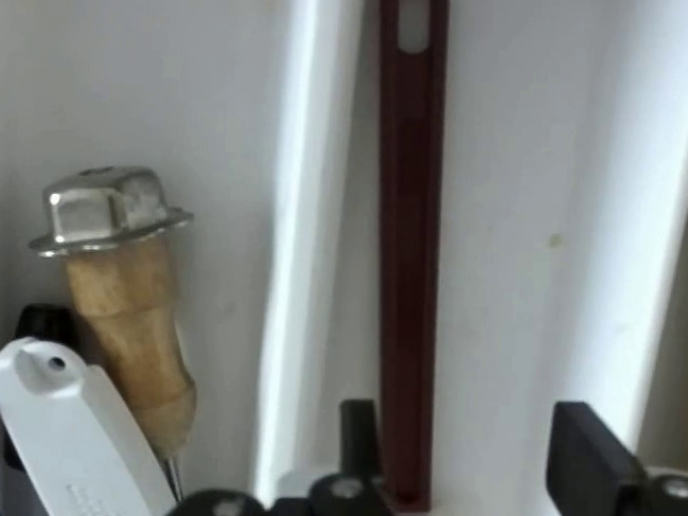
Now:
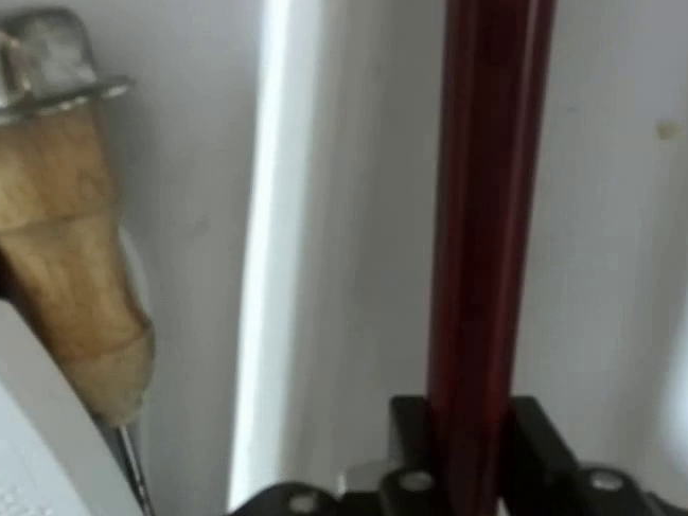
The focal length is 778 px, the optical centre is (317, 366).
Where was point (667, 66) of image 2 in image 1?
[554, 199]
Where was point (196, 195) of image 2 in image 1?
[226, 289]
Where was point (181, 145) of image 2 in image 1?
[216, 254]
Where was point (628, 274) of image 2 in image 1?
[537, 342]
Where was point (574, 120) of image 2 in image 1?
[492, 235]
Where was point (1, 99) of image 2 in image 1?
[109, 231]
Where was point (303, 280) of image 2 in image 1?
[309, 348]
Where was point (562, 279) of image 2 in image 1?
[490, 346]
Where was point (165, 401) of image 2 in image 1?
[199, 441]
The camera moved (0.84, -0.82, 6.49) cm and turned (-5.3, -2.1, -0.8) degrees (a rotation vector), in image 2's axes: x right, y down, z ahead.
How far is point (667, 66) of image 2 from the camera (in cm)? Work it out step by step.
Match in image 1: (554, 199)
Lens distortion: small
With the camera's turn undone = (554, 199) rotated by (5.3, 2.1, 0.8) degrees = (595, 123)
Disparity in x = 595 - 667 = -72 px
Pixels from centre = 595 - 317 = 278 px
Depth = (focal length * move right - pixels from centre * move ahead) / disparity = (778 * 0.84 - 278 * 6.49) / (-72) = (653.52 - 1804.22) / (-72) = -1150.7 / (-72) = 16.0 cm
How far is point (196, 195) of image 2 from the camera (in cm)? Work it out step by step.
Match in image 1: (226, 289)
Lens distortion: small
With the camera's turn undone = (226, 289) rotated by (5.3, 2.1, 0.8) degrees = (255, 215)
Disparity in x = 255 - 196 = 59 px
Pixels from centre = 255 - 317 = -62 px
Depth = (focal length * move right - pixels from centre * move ahead) / disparity = (778 * 0.84 - (-62) * 6.49) / 59 = (653.52 - (-402.38)) / 59 = 1055.9 / 59 = 17.9 cm
